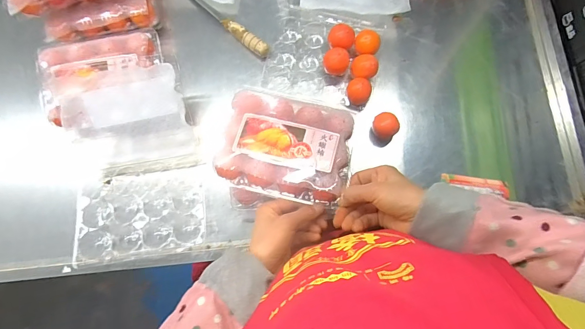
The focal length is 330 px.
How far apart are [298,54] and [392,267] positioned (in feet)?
1.456

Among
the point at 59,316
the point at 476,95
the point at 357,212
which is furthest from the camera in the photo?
the point at 59,316

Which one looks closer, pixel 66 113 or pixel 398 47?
pixel 66 113

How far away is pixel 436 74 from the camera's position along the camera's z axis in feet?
1.921

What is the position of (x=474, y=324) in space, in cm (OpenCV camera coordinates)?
(9.8, 8.6, 17.4)

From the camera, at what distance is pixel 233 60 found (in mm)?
611

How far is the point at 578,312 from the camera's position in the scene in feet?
0.564

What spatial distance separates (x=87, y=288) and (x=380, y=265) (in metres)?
1.439

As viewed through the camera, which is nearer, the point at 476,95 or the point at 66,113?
the point at 66,113

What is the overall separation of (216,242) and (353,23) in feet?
1.458

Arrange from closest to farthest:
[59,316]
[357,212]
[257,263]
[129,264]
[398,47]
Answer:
[257,263] → [357,212] → [129,264] → [398,47] → [59,316]

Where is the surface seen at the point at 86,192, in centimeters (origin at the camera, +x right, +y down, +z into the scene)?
(-32.8, 4.5, 55.2)

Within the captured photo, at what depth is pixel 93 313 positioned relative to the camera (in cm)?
133.1

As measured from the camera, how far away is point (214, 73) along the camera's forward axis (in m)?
0.609

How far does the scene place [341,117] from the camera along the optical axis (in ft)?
1.528

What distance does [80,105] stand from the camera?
53.8 cm

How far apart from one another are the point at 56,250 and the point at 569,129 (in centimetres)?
88.3

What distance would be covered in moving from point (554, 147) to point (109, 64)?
78.6 centimetres

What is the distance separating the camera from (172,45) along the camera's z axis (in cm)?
62.7

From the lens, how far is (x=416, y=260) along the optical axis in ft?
0.841

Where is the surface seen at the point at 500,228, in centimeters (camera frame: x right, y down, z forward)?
(20.2, 6.2, 31.2)

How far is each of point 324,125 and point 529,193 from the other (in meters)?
0.515

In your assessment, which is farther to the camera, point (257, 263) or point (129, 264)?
point (129, 264)
